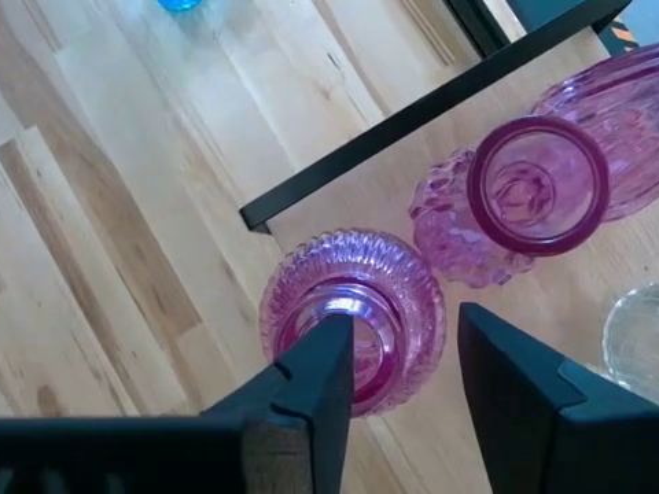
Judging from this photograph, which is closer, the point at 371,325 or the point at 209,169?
the point at 371,325

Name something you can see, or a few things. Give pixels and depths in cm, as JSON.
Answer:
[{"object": "ribbed pink vase", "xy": [360, 316], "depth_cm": 10.2}]

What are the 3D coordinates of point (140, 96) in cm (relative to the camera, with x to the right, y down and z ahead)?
(-16.6, -13.3, 40.5)

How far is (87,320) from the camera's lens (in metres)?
0.400

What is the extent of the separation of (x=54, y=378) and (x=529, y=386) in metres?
0.440

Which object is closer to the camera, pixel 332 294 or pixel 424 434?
pixel 332 294

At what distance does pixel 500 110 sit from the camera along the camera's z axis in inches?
8.60

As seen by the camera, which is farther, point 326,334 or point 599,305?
point 599,305

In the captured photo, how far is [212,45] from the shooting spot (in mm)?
399

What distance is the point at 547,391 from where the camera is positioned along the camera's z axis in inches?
2.43

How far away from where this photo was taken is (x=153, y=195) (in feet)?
1.309

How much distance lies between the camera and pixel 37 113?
41.6cm

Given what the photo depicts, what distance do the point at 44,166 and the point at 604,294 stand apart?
44.8 cm

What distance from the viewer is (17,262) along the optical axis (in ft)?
1.348

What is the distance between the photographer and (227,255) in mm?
388

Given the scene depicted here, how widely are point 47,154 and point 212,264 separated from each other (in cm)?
18.0

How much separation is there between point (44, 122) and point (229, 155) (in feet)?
0.565

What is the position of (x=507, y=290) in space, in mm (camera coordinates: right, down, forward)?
(89, 22, 215)
